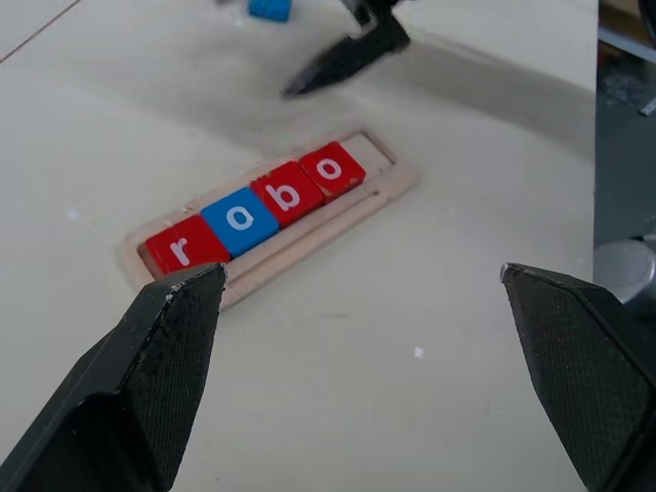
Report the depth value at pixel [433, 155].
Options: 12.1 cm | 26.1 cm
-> 26.1 cm
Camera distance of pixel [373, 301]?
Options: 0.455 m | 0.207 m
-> 0.207 m
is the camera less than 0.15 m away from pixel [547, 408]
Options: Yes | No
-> Yes
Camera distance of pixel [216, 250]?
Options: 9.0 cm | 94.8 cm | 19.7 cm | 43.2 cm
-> 19.7 cm
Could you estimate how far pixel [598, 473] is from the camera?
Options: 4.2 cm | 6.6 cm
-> 6.6 cm
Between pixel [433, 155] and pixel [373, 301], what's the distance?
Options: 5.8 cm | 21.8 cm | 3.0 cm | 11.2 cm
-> 11.2 cm
